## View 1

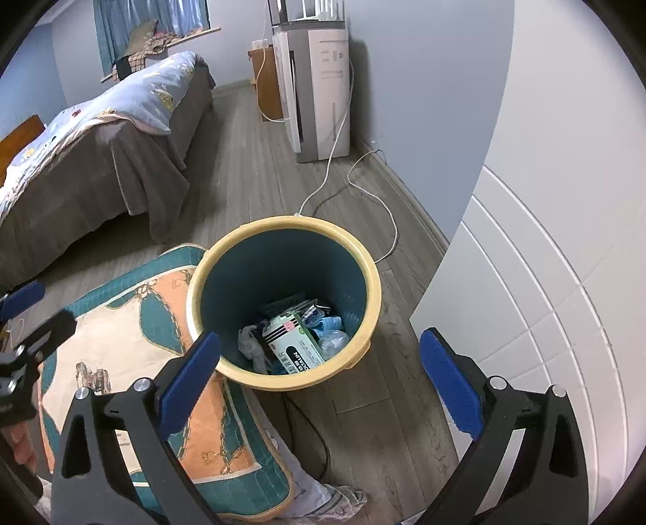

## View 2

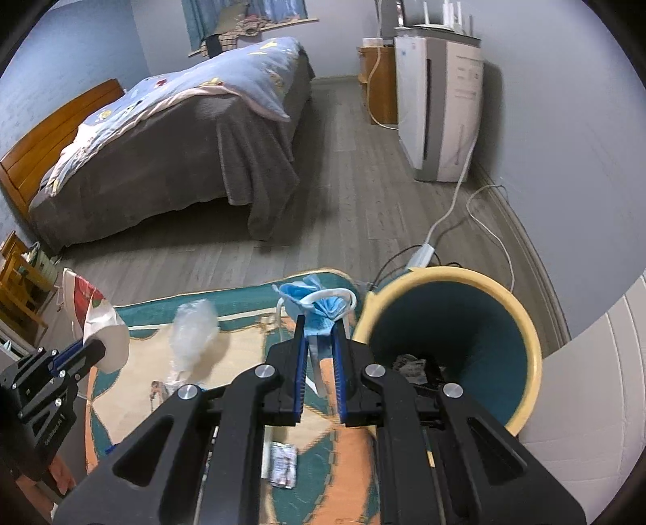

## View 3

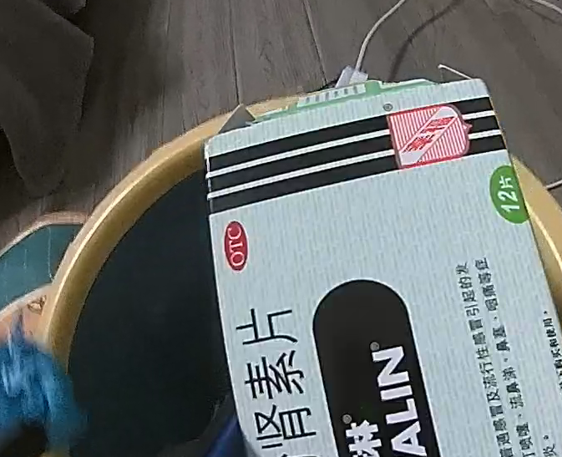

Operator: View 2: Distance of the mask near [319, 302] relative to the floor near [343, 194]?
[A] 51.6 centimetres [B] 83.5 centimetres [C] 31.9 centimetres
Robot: B
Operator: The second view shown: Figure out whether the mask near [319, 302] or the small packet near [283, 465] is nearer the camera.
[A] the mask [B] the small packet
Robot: A
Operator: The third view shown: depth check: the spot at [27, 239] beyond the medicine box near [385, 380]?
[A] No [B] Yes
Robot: B
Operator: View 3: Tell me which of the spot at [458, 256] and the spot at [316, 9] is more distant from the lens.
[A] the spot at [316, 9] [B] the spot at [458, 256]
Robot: A
